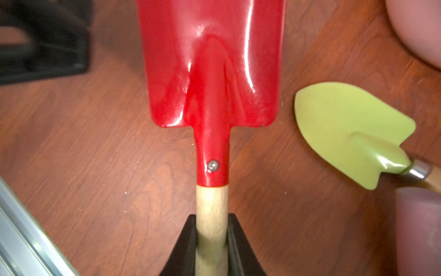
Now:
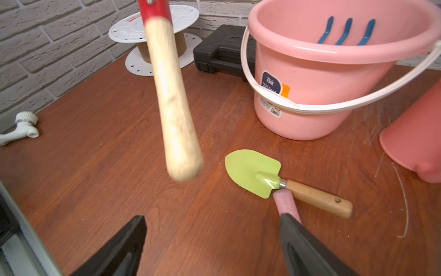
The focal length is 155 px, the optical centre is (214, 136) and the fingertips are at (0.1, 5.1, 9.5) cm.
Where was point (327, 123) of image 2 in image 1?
out of view
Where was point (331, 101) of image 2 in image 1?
out of view
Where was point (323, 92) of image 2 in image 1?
out of view
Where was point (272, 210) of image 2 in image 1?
[370, 204]
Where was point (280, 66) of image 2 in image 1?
out of view
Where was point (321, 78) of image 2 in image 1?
out of view
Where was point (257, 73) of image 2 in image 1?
out of view
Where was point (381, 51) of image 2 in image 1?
out of view
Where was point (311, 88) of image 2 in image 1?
out of view
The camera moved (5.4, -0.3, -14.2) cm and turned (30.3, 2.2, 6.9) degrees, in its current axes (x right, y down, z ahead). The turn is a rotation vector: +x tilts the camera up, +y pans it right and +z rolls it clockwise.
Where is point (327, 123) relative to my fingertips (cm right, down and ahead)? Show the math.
Match in image 1: out of view, so can't triangulate
Depth by eye ≈ 25.4 cm
Right of the camera ≈ 18.6 cm
Down from the camera ≈ -2.0 cm
From the fingertips = (right, down, depth) - fingertips = (18.6, -2.0, 25.4) - (0.1, 5.1, 9.5) = (18.5, -7.1, 15.9) cm
Would closing now pinch that exact spot? no
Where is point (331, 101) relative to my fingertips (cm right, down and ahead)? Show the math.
Match in image 1: out of view, so can't triangulate
Depth by eye ≈ 20.4 cm
Right of the camera ≈ 15.6 cm
Down from the camera ≈ -4.3 cm
From the fingertips = (right, down, depth) - fingertips = (15.6, -4.3, 20.4) - (0.1, 5.1, 9.5) = (15.5, -9.4, 10.9) cm
Would closing now pinch that exact spot? no
